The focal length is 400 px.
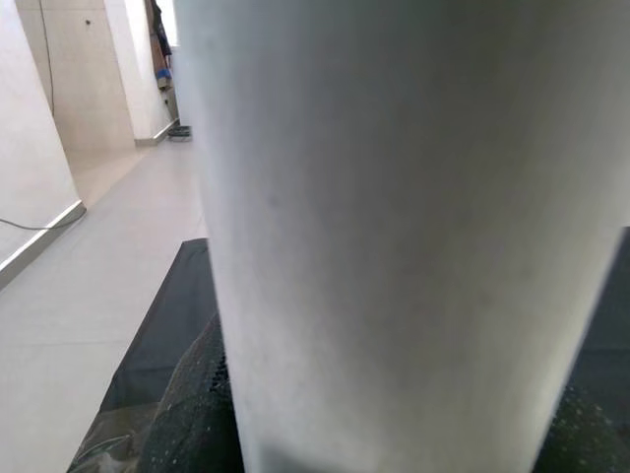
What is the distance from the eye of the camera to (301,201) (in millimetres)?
49

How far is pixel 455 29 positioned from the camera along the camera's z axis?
0.039m

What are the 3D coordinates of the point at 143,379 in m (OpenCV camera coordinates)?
(-0.128, 0.110, 0.302)

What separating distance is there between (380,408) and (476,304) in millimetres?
21

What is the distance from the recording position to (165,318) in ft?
1.184

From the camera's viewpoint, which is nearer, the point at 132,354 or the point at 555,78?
the point at 555,78

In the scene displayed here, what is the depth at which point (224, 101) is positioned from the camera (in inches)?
1.91

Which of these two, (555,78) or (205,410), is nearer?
(555,78)

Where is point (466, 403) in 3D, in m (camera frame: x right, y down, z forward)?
(0.022, 0.025, 0.058)

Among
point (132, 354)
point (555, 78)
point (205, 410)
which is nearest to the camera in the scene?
point (555, 78)

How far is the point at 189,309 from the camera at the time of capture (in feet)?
1.219

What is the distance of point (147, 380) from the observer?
11.87 inches

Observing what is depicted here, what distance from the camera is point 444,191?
0.045 m

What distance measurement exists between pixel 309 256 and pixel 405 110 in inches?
0.82

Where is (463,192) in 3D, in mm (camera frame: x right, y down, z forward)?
(17, -5, 45)

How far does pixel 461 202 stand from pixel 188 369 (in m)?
0.051

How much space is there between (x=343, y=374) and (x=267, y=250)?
0.021 metres

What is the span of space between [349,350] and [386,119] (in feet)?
0.101

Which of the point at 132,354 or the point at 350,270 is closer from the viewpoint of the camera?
the point at 350,270

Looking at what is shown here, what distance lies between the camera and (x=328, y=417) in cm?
6.0

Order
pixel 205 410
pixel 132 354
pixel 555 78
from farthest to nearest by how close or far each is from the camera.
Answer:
pixel 132 354 → pixel 205 410 → pixel 555 78

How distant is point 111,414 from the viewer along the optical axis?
0.275 m

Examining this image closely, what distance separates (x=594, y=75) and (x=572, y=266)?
0.078 feet
